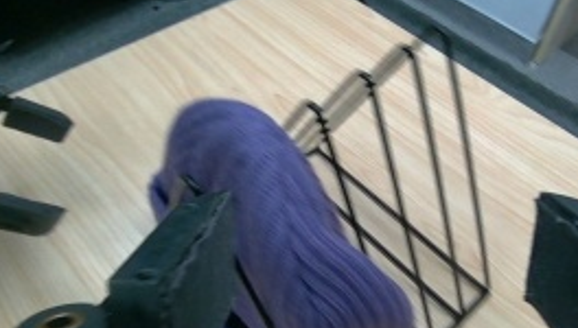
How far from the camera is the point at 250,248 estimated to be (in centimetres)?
19.9

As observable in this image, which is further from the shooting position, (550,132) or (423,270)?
(550,132)

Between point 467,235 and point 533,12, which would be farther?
point 533,12

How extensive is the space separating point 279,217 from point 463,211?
0.240 meters

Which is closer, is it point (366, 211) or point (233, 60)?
point (366, 211)

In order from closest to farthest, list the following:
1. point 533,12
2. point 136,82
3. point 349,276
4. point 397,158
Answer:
point 349,276 < point 397,158 < point 136,82 < point 533,12

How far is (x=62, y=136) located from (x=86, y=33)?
1.286 m

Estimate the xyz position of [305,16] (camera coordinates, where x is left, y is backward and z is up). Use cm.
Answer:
(-2.1, -56.0, 17.0)

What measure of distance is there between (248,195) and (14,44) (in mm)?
1513

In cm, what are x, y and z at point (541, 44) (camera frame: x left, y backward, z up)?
(-75.2, -136.0, 35.6)

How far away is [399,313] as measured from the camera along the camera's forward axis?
0.201 m

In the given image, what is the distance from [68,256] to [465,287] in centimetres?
29.4

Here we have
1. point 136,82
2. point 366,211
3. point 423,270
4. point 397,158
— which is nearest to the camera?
point 423,270

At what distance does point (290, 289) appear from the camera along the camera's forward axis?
19.1 cm

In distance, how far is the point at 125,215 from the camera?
0.390 meters

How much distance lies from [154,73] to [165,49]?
39 mm

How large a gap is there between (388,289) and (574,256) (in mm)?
126

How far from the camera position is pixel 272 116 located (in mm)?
458

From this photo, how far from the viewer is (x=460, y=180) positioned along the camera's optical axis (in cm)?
40.2

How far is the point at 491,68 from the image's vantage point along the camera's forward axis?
1.448m

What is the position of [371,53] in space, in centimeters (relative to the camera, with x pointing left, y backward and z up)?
(-9.0, -51.8, 12.0)

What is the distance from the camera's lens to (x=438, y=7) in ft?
5.171

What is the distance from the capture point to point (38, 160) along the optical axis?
428mm
